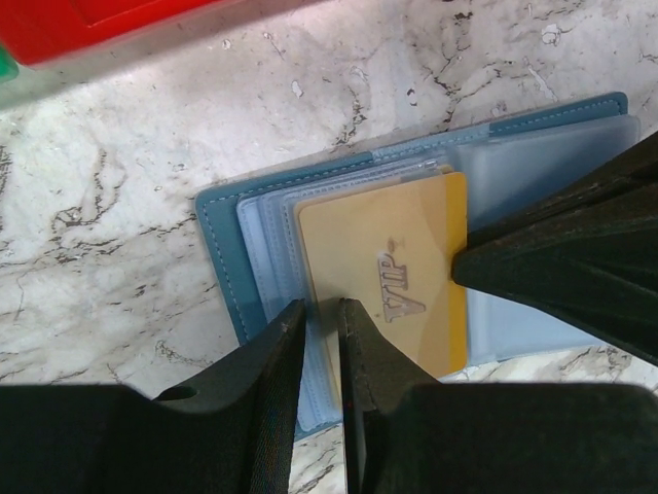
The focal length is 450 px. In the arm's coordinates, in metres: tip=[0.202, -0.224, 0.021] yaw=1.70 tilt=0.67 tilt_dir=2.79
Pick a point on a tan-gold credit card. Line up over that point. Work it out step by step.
Tan-gold credit card: at (382, 234)
Spot straight below the gripper: (319, 304)
Gap right in the image: about 0.021 m
Gap up in the image: about 0.023 m
Image right, in the arm's axes = (cos(yaw), sin(yaw)) = (cos(1.70), sin(1.70)) = (-0.129, 0.992)
Image up, in the arm's axes = (-sin(yaw), cos(yaw)) = (-0.992, -0.129)
Move = gap right * image right + gap up * image up = 0.021 * (-0.129, 0.992) + 0.023 * (-0.992, -0.129) = (-0.026, 0.018) m
Goal = tip + move = (0.202, -0.224) + (-0.026, 0.018) = (0.176, -0.206) m
Distance to move = sqrt((-0.026)^2 + 0.018^2) = 0.032 m
Lined up before the move (within 0.02 m)? 0.032 >= 0.02, so no
